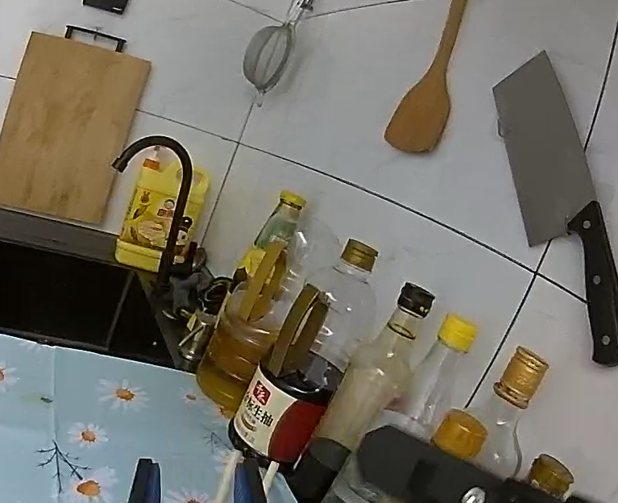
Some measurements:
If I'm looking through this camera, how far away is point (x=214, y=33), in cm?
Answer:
Around 98.4 cm
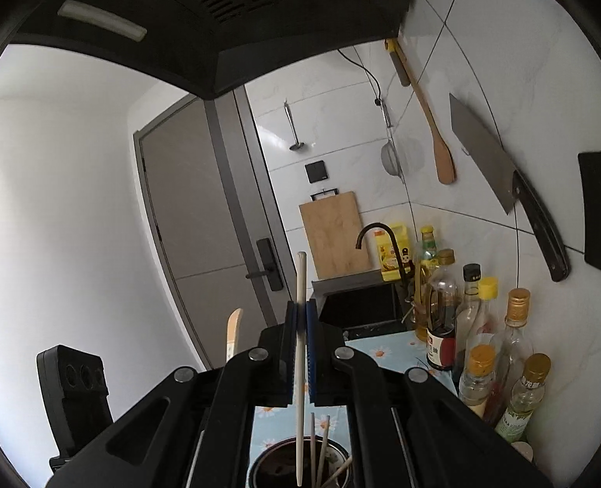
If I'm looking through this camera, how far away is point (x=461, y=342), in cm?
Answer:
Around 32.7 cm
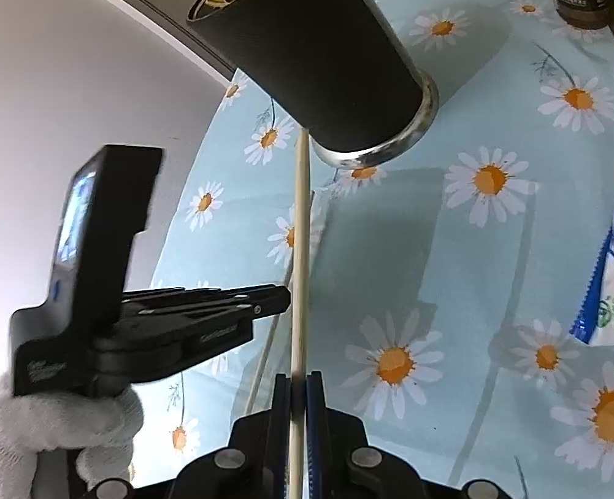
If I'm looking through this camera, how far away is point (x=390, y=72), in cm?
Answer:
Around 23.5 cm
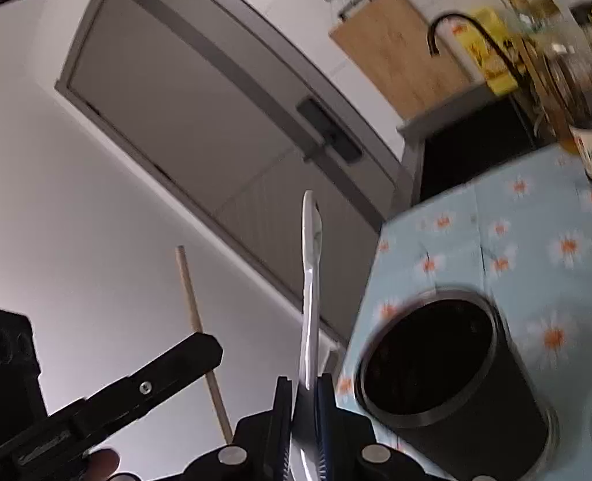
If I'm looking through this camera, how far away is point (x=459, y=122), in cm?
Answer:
Around 91.1 cm
